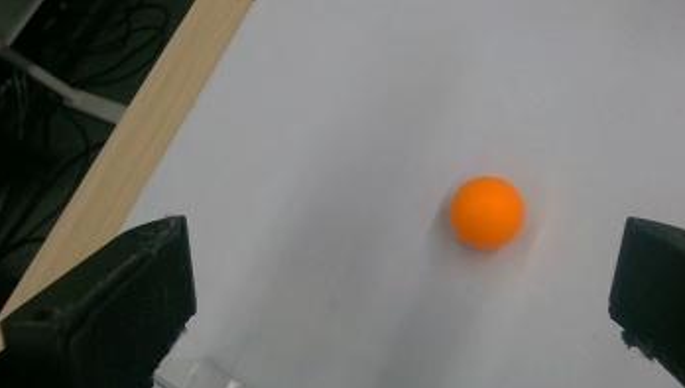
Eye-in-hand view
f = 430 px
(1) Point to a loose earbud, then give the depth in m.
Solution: Not found
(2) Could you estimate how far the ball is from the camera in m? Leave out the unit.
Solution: 0.222
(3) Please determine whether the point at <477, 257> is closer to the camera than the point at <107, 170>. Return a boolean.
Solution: True
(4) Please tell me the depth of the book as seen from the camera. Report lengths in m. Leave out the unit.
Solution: No book in this image
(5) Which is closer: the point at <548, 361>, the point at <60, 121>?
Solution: point at <548, 361>
